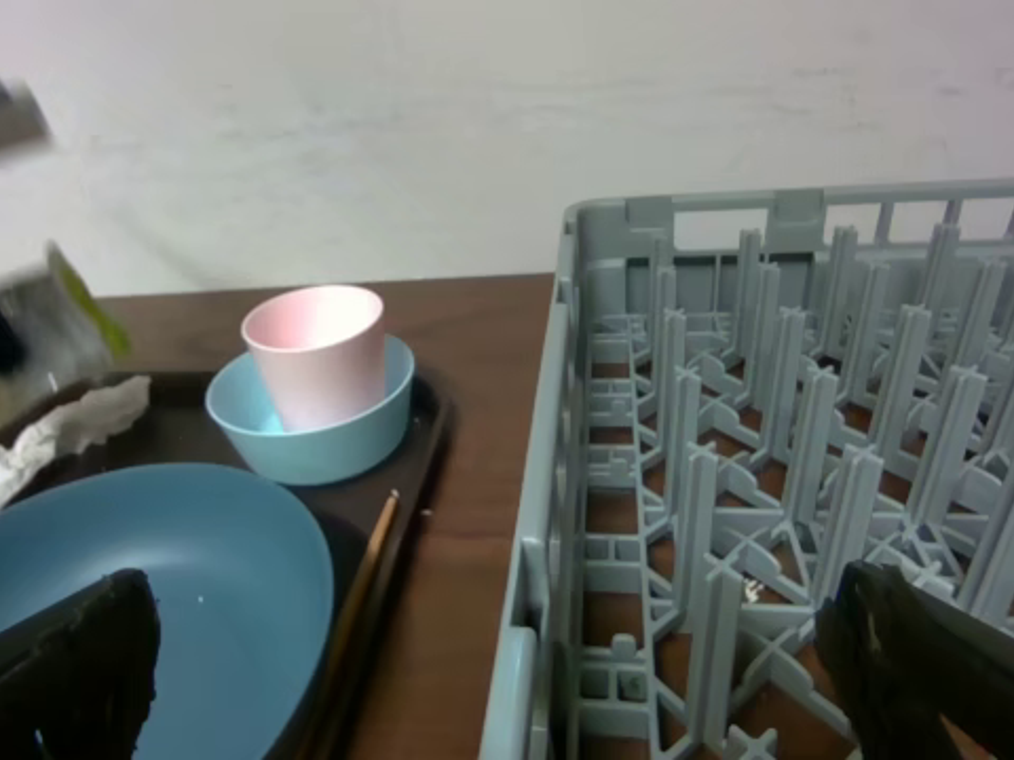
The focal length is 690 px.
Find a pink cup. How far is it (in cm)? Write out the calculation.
Pixel: (343, 351)
Edges: (260, 375), (382, 334)
Apparent span = √((382 − 260)² + (375 − 334)²) = 129 px
Actual span ≈ 6.7 cm
Distance from the camera = focal length × actual span / apparent span = 690 × 6.7 / 129 = 35.8 cm
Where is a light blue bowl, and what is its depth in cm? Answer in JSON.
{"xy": [324, 454], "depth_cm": 36.0}
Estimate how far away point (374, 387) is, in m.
0.372
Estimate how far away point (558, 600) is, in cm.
21.7
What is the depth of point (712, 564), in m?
0.254
